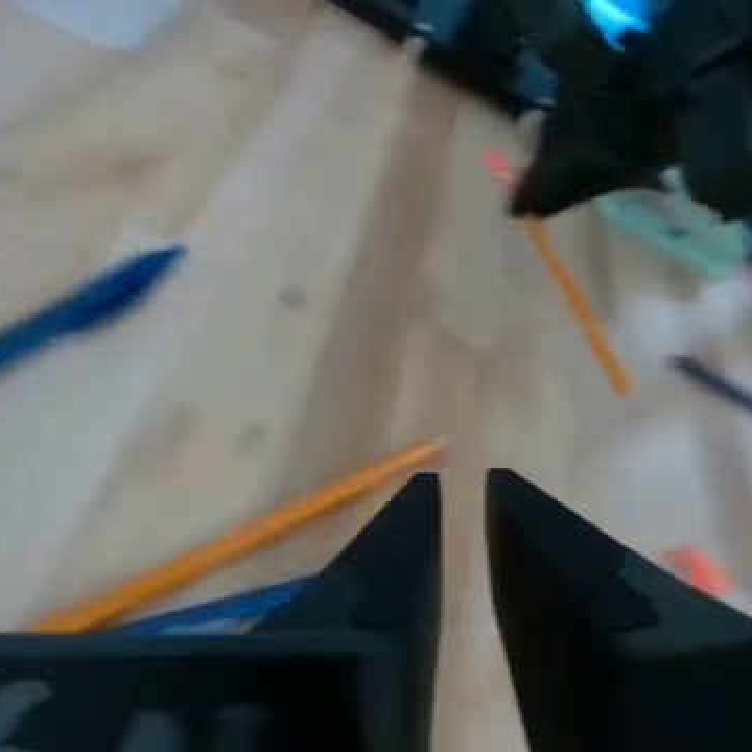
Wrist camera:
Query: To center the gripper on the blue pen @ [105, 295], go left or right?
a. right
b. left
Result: b
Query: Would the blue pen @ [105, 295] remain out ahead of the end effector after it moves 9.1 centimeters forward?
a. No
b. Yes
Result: b
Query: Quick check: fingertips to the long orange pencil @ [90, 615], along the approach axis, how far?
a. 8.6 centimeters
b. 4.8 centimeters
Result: b
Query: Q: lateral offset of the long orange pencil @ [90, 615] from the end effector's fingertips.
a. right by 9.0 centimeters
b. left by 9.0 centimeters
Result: b
